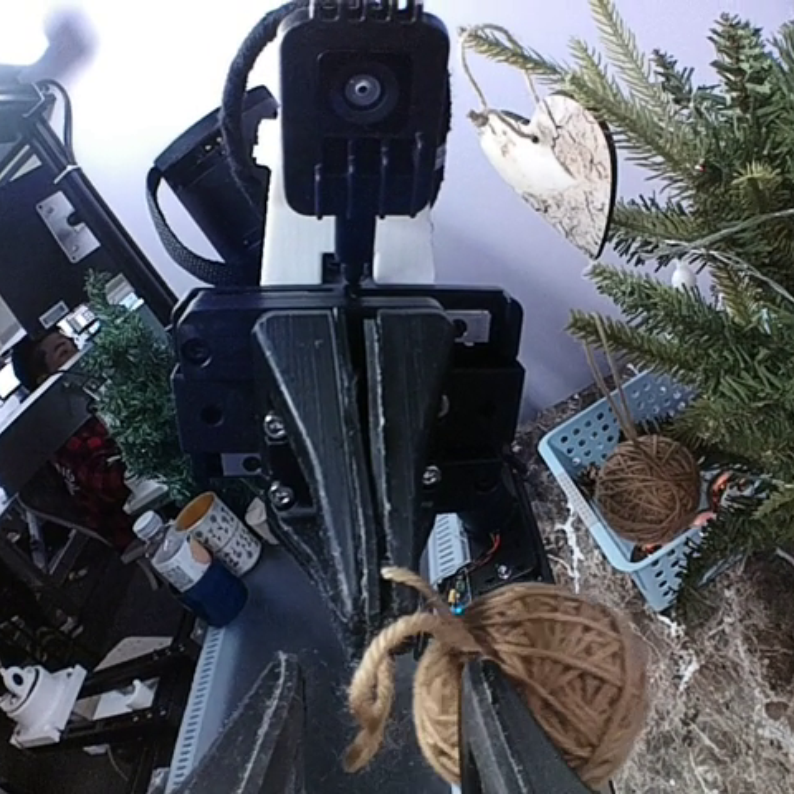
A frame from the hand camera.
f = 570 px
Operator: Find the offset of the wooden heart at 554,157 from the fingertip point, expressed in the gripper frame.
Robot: 2.8 inches to the right; 3.3 inches up; 6.8 inches forward
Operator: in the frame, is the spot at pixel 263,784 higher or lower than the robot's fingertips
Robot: Lower
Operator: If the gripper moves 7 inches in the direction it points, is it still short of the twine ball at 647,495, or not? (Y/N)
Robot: N
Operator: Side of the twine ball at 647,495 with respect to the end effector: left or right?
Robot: Right
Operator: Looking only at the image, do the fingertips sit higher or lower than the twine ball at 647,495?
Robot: Lower
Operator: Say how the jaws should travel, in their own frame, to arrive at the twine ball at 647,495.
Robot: 4.8 inches to the right; 2.2 inches down; 5.3 inches forward
